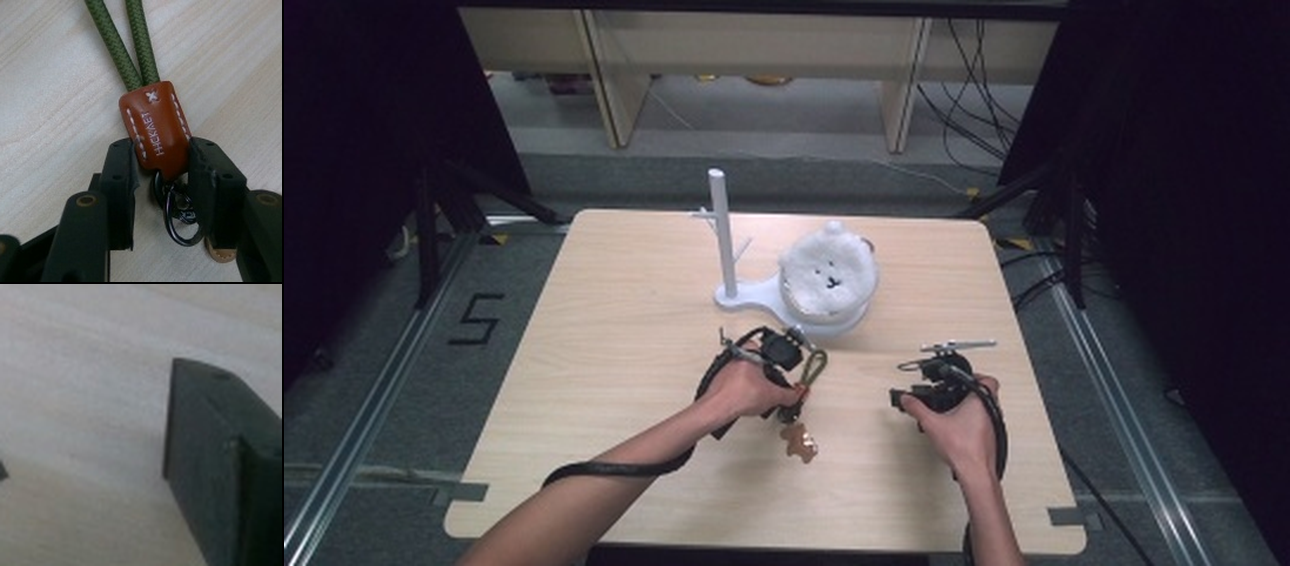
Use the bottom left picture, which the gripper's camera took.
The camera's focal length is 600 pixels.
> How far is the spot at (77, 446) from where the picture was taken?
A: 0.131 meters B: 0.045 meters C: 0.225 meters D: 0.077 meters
A
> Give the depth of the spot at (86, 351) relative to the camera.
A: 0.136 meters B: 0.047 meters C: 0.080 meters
A
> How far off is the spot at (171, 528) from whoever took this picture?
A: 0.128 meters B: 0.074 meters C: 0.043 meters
A
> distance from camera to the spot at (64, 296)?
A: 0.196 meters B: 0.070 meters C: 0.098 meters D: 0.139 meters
D
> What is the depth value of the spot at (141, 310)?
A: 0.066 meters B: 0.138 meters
B
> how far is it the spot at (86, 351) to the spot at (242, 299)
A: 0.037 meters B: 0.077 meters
A
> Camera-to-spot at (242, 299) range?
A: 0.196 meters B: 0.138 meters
B
